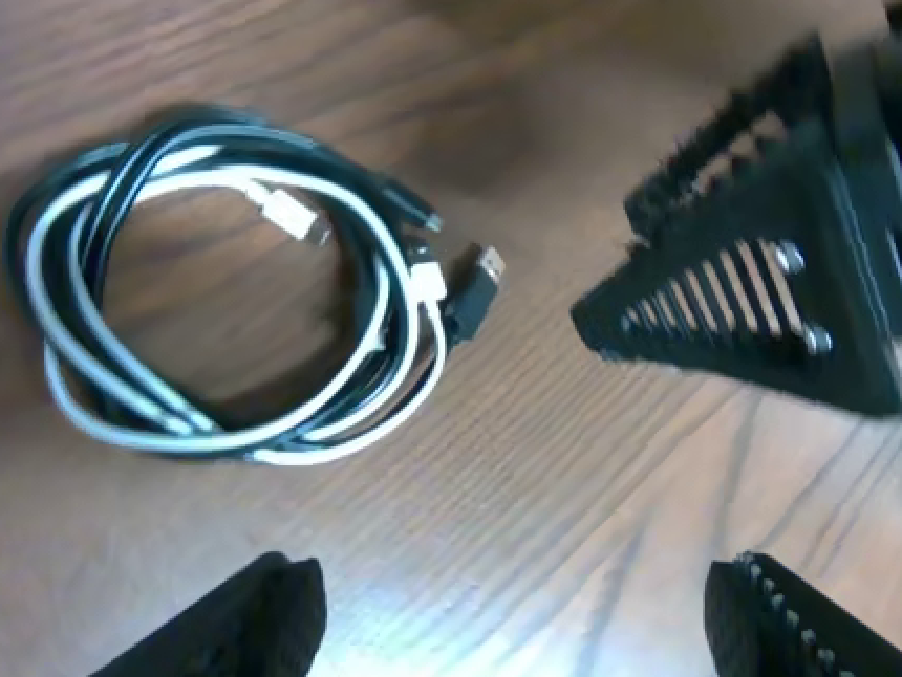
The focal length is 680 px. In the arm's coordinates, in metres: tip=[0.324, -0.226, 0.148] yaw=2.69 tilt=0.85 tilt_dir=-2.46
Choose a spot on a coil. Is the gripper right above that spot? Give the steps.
Coil: pixel (221, 290)
Spot straight below the gripper: (312, 570)
Offset right in the picture ≈ -0.040 m
Offset up in the picture ≈ 0.094 m
Picture right, in the arm's axes = (cos(yaw), sin(yaw)) = (cos(2.69), sin(2.69)) = (-0.900, 0.436)
Picture up, in the arm's axes = (-sin(yaw), cos(yaw)) = (-0.436, -0.900)
Move = offset right * picture right + offset up * picture up = -0.040 * (-0.900, 0.436) + 0.094 * (-0.436, -0.900) = (-0.005, -0.102) m
New position = tip + move = (0.324, -0.226) + (-0.005, -0.102) = (0.319, -0.328) m
Length of the move = sqrt((-0.005)^2 + (-0.102)^2) = 0.102 m
Lined up (within 0.02 m)? 0.102 >= 0.02, so no
